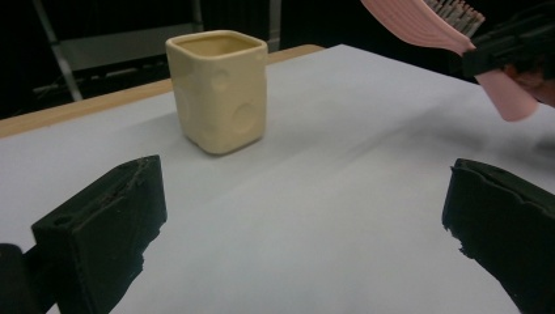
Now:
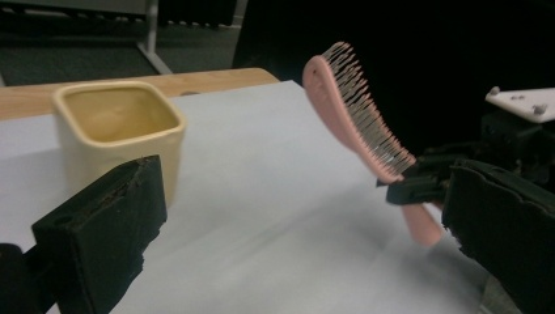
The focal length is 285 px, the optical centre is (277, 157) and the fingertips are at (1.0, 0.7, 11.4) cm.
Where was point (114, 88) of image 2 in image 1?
[206, 37]
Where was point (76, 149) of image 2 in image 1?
[191, 80]
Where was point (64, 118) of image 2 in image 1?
[181, 50]
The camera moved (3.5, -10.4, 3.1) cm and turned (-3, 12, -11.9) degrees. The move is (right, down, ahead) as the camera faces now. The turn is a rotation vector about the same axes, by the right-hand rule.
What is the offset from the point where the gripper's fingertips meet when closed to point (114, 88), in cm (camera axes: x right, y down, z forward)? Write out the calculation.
Match in image 1: (206, 37)
Lens distortion: small
With the camera's turn undone = (206, 37) rotated by (3, -12, 11.9) degrees = (167, -10)
Disparity in y = -10 - 88 = -98 px
Pixels from centre = -10 - 157 = -167 px
Depth = (focal length · move down - pixels from centre · move ahead) / disparity = (285 · (-10.4) - (-167) · 3.1) / (-98) = (-2964 - (-517.7)) / (-98) = -2446.3 / (-98) = 25.0 cm
Right of the camera ≈ -14.5 cm
Down from the camera ≈ -6.1 cm
Offset = (right, down, depth) - fingertips = (-14.5, -6.1, 25.0) - (1.0, 0.7, 11.4) = (-15.5, -6.8, 13.6) cm
If I closed now, would that point be between the fingertips? no
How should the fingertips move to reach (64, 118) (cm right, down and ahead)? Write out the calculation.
Match in image 1: (181, 50)
Lens distortion: small
With the camera's turn undone = (181, 50) rotated by (3, -12, 11.9) degrees = (135, -5)
Disparity in y = -5 - 118 = -123 px
Pixels from centre = -5 - 157 = -162 px
Depth = (focal length · move down - pixels from centre · move ahead) / disparity = (285 · (-10.4) - (-162) · 3.1) / (-123) = (-2964 - (-502.2)) / (-123) = -2461.8 / (-123) = 20.0 cm
Right of the camera ≈ -15.1 cm
Down from the camera ≈ -2.8 cm
Offset = (right, down, depth) - fingertips = (-15.1, -2.8, 20.0) - (1.0, 0.7, 11.4) = (-16.1, -3.5, 8.6) cm
If I closed now, would that point be between the fingertips? no
